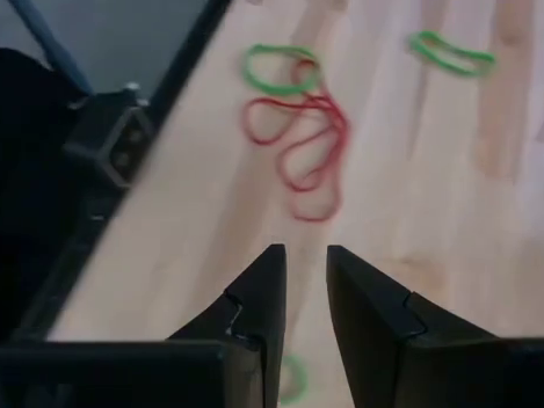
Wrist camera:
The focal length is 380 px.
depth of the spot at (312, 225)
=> 26.7 cm.
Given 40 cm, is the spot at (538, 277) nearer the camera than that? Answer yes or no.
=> Yes
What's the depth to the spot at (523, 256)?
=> Roughly 27.0 cm.
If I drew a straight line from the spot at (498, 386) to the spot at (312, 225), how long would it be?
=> 22.7 cm or so.
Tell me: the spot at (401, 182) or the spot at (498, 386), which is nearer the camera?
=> Pretty sure it's the spot at (498, 386).
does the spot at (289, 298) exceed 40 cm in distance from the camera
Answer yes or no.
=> No
